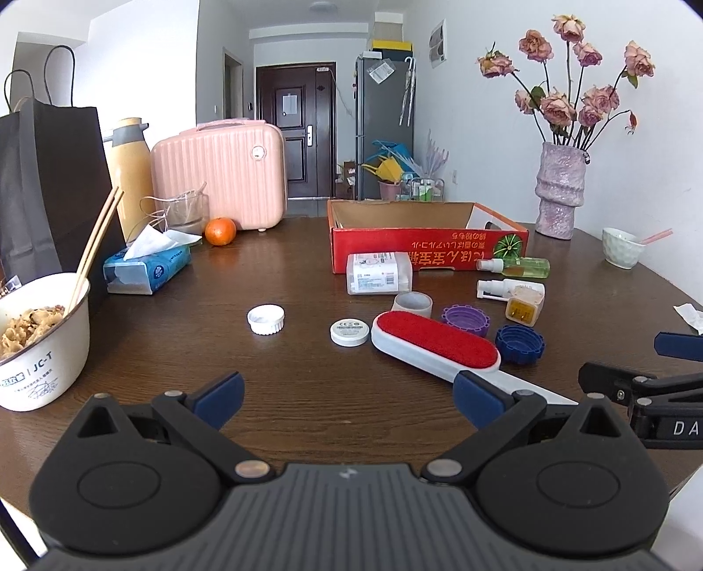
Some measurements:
Q1. Compute the depth of the red-and-white lint brush in camera coordinates. Answer 'missing' if you can't see it.
A1. Approximately 28.8 centimetres.

Q2. The point at (471, 24) and the point at (309, 279): which one is nearer to the camera?
A2. Going with the point at (309, 279).

Q3. What is the direct line distance between the point at (281, 461) and the point at (548, 290)?
A3. Straight line: 44.9 centimetres.

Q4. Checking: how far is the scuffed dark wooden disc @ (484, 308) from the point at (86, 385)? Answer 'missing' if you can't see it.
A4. missing

Q5. The white disc @ (349, 332) — depth? Answer 'missing' if you can't see it.
A5. Around 33.7 centimetres.

Q6. Checking: how far is the open red cardboard box from my camera right now? Answer 'missing' if you can't see it.
A6. It's roughly 47.8 centimetres from the lens.

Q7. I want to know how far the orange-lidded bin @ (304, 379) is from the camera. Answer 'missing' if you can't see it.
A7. missing

